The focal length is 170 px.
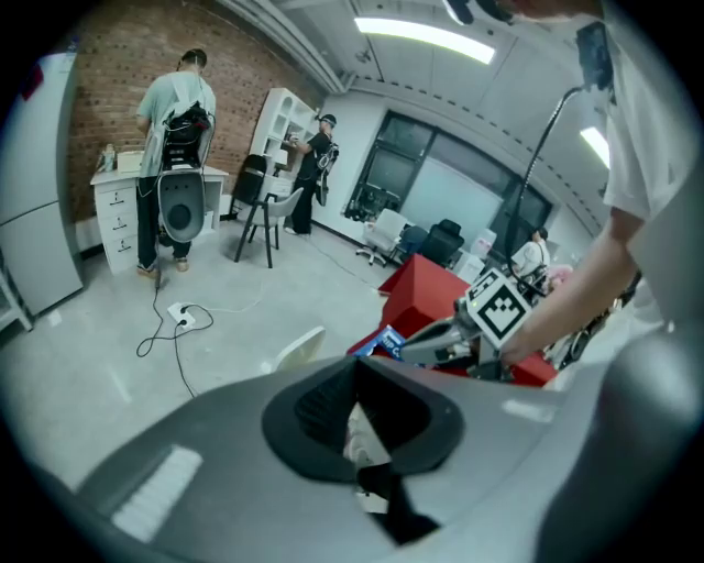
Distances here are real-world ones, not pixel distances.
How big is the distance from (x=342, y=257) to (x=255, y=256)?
1.191 metres

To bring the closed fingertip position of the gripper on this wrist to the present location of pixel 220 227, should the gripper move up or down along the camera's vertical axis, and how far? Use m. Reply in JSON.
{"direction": "up", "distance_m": 0.664}

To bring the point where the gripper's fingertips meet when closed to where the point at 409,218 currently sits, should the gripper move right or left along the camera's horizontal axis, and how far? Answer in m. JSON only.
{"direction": "right", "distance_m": 1.033}

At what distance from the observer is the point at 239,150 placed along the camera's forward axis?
5.015 ft

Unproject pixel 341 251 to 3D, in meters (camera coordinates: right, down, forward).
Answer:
(-0.185, -0.381, 2.596)

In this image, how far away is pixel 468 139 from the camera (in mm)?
1938

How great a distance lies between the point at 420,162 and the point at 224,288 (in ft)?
10.900

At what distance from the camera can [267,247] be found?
1369 millimetres

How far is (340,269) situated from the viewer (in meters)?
2.097

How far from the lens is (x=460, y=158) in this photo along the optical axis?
2.251 metres

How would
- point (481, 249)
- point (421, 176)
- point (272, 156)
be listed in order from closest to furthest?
point (272, 156) < point (481, 249) < point (421, 176)

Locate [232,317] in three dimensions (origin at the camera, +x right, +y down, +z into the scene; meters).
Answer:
(-0.821, 0.287, 0.968)

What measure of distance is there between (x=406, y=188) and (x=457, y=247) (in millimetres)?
1454

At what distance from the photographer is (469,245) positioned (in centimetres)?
271.2

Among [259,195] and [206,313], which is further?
[259,195]

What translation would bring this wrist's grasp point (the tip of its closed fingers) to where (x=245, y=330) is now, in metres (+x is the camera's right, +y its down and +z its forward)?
(-0.709, 0.308, 0.834)

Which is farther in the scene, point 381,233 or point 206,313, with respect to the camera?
point 381,233

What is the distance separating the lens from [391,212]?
2.648 metres

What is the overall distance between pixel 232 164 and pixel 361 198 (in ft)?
7.289

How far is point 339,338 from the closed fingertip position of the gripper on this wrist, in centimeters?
121.6

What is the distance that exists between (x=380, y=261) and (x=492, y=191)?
96.34 inches

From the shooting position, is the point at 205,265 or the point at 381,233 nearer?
the point at 205,265

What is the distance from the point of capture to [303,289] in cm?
151.1

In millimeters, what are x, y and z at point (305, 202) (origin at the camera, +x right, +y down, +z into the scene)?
(-659, -997, 2127)

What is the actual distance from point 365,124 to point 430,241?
2.213m

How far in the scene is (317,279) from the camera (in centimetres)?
173.5

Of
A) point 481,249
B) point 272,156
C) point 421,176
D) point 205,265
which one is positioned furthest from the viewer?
point 421,176
